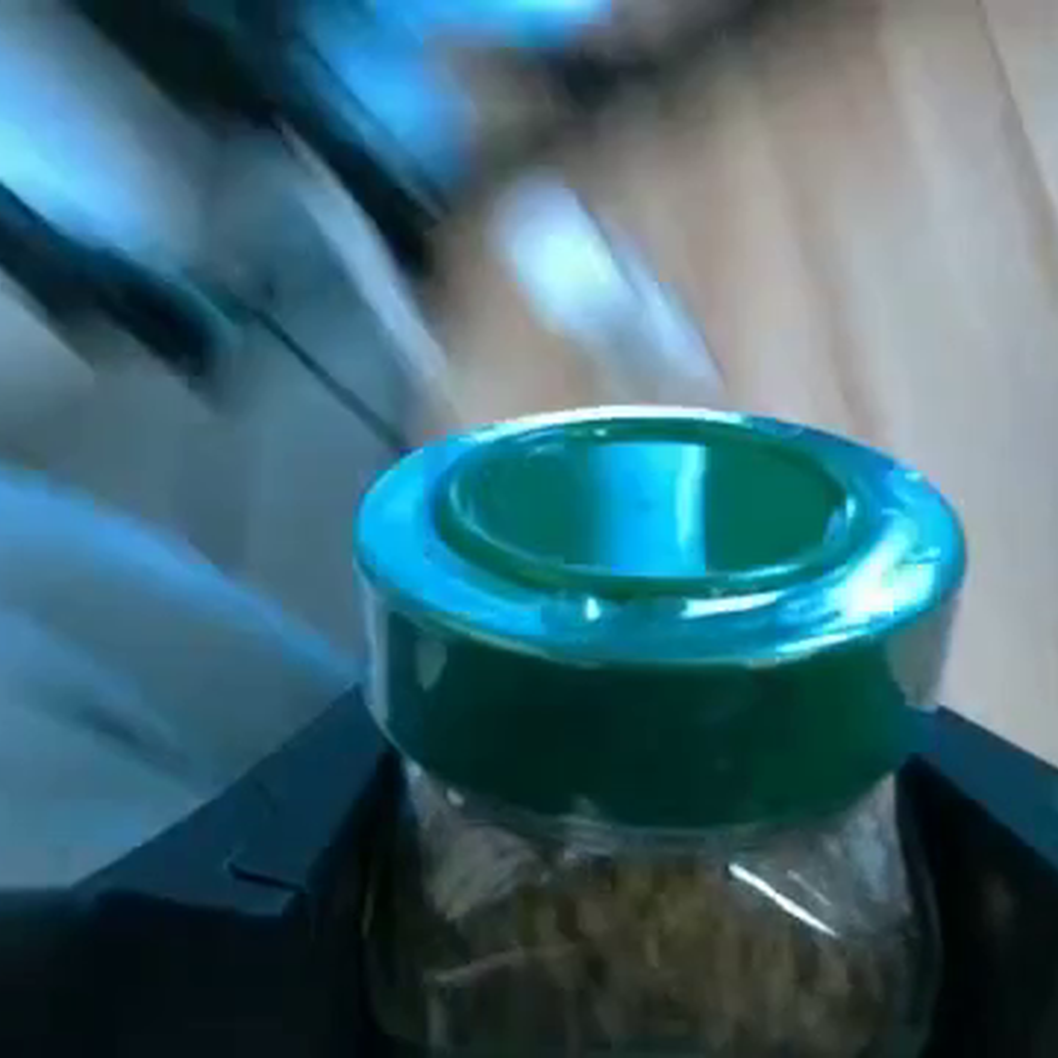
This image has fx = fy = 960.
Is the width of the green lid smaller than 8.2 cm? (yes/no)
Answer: Yes.
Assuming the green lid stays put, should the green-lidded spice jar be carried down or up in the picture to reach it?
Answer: Up.
